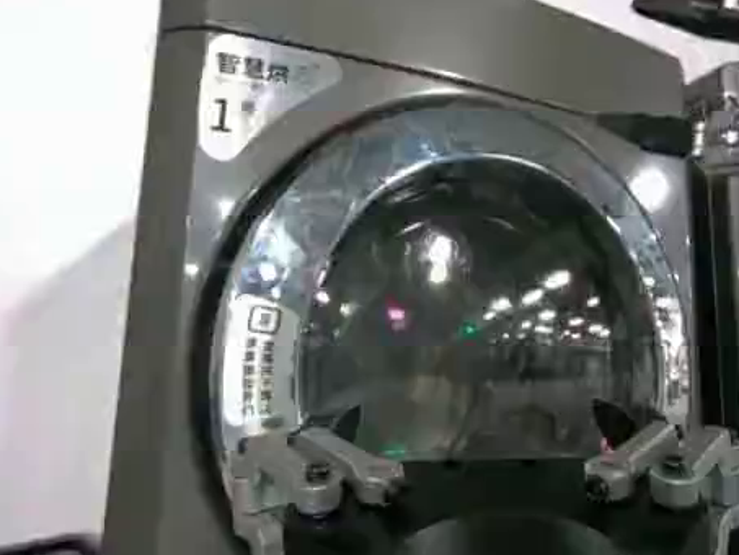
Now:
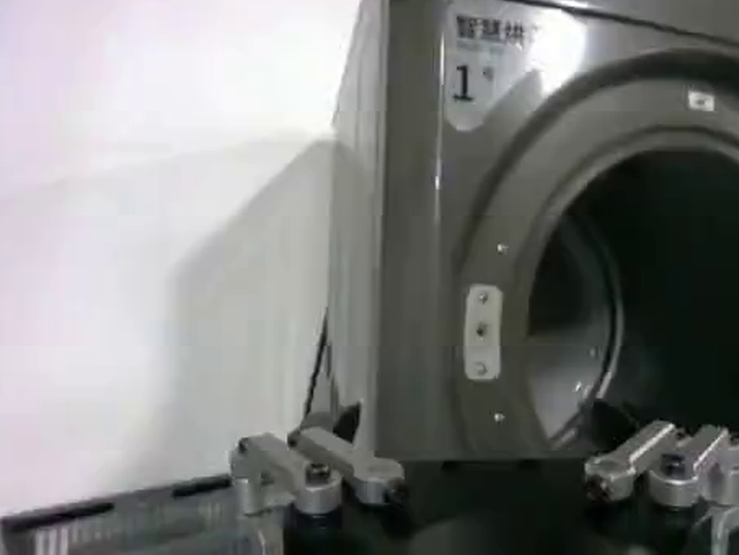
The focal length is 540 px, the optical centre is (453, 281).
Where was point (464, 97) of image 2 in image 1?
[221, 128]
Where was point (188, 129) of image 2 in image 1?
[34, 170]
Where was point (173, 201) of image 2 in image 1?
[11, 242]
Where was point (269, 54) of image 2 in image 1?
[132, 100]
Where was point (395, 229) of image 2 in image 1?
[145, 253]
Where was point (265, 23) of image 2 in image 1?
[128, 70]
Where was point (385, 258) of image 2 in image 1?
[133, 282]
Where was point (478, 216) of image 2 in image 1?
[234, 241]
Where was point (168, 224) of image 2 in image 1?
[3, 266]
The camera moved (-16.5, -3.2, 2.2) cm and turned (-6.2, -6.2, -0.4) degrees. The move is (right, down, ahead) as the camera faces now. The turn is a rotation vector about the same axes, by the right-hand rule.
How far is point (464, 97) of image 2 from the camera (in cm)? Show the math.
Match in image 1: (221, 128)
Lens distortion: small
Corrected for the turn = (221, 128) rotated by (6.2, 6.2, 0.4) degrees = (282, 69)
Shift in x = 282 - 464 = -182 px
Pixels from centre = 282 - 453 = -171 px
Depth = (focal length * move right - pixels from centre * move ahead) / shift = (540 * (-16.5) - (-171) * 2.2) / (-182) = (-8910 - (-376.2)) / (-182) = -8533.8 / (-182) = 46.9 cm
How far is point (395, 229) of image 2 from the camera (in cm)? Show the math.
Match in image 1: (145, 253)
Lens distortion: small
Corrected for the turn = (145, 253) rotated by (6.2, 6.2, 0.4) degrees = (216, 195)
Shift in x = 216 - 395 = -179 px
Pixels from centre = 216 - 453 = -237 px
Depth = (focal length * move right - pixels from centre * move ahead) / shift = (540 * (-16.5) - (-237) * 2.2) / (-179) = (-8910 - (-521.4)) / (-179) = -8388.6 / (-179) = 46.9 cm
